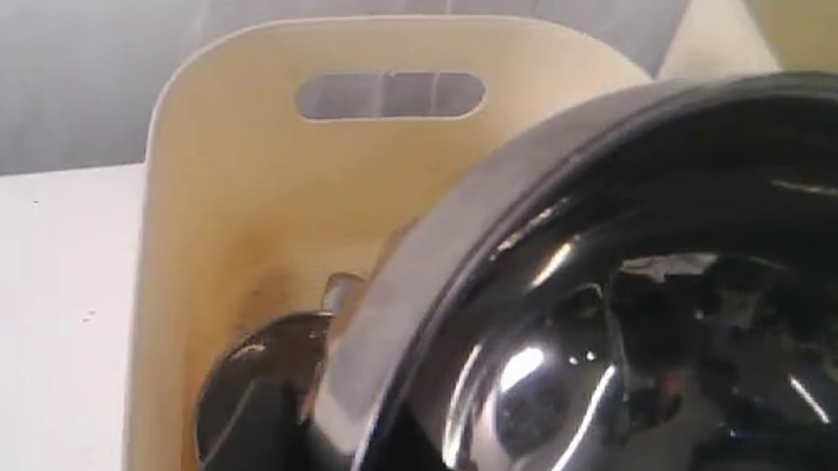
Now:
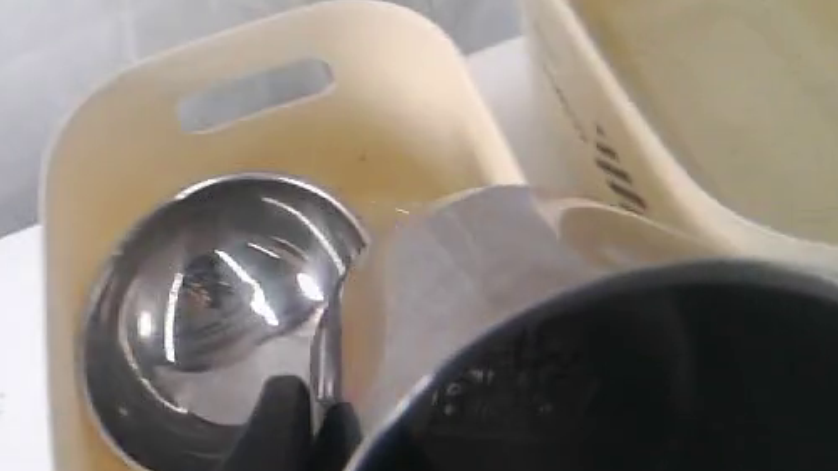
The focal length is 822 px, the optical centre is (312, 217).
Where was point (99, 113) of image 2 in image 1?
[223, 62]
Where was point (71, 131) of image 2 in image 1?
[191, 72]
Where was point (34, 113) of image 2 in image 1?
[62, 51]
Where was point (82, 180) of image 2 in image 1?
[184, 134]
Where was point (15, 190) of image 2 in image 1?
[2, 133]
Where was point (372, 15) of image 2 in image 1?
[568, 44]
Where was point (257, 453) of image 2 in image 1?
on the gripper
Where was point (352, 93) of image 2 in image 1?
[491, 126]
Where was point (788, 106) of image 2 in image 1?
out of view
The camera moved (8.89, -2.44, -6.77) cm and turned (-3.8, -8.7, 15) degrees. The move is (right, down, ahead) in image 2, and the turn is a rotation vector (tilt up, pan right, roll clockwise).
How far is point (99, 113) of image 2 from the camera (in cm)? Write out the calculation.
In image 1: (223, 62)
Lens distortion: small
Without the rotation = (223, 62) rotated by (3.8, 8.7, -15) degrees = (302, 19)
Disparity in x = 302 - 99 = 203 px
Pixels from centre = 302 - 312 = -10 px
Depth = (focal length * move right - pixels from centre * move ahead) / disparity = (822 * 8.89 - (-10) * (-6.77)) / 203 = (7307.58 - 67.7) / 203 = 7239.88 / 203 = 35.7 cm
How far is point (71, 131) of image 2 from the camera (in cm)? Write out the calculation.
In image 1: (191, 72)
Lens distortion: small
Without the rotation = (191, 72) rotated by (3.8, 8.7, -15) degrees = (274, 38)
Disparity in x = 274 - 71 = 203 px
Pixels from centre = 274 - 312 = -38 px
Depth = (focal length * move right - pixels from centre * move ahead) / disparity = (822 * 8.89 - (-38) * (-6.77)) / 203 = (7307.58 - 257.26) / 203 = 7050.32 / 203 = 34.7 cm
